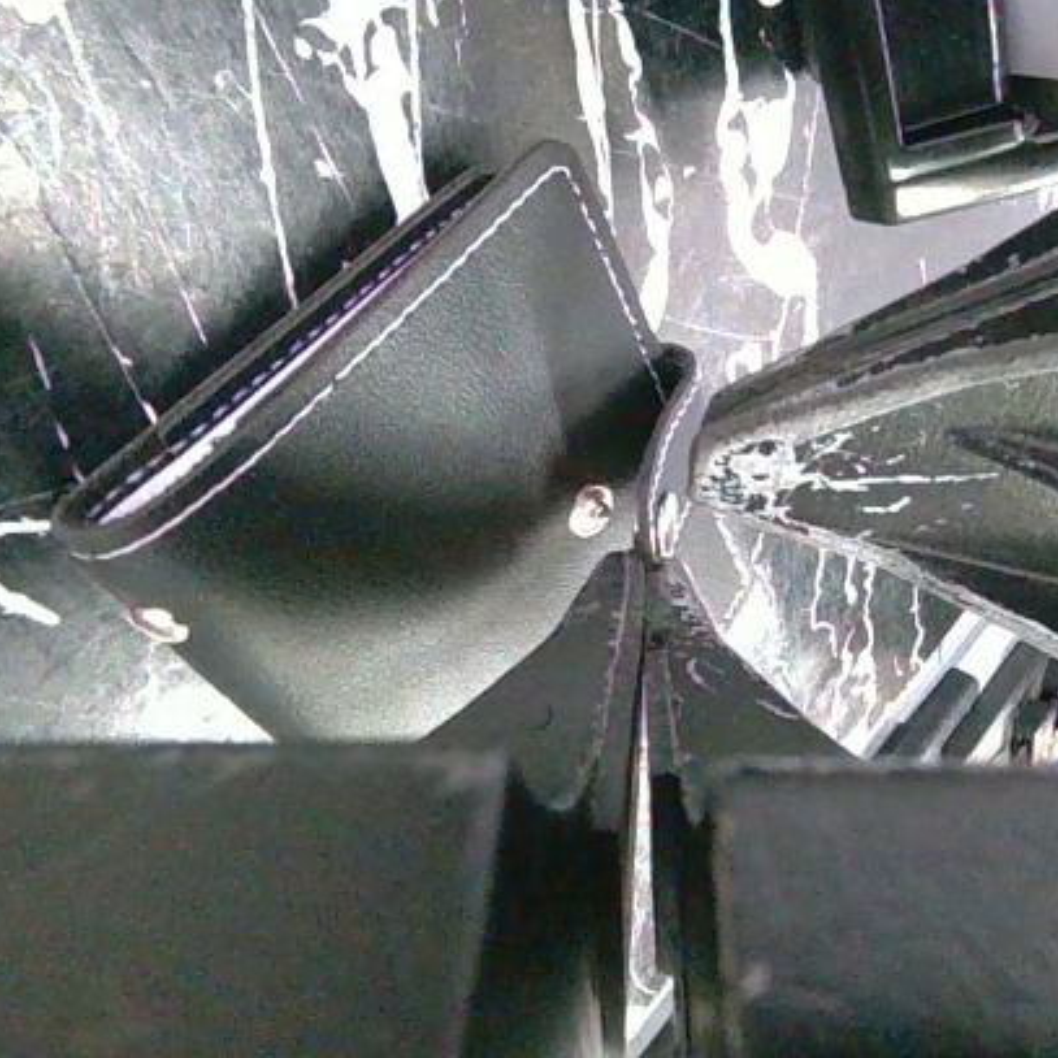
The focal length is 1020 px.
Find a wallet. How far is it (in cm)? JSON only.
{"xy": [375, 510], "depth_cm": 12.5}
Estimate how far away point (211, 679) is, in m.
0.121
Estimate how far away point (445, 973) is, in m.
0.031
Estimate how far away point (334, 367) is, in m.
0.116
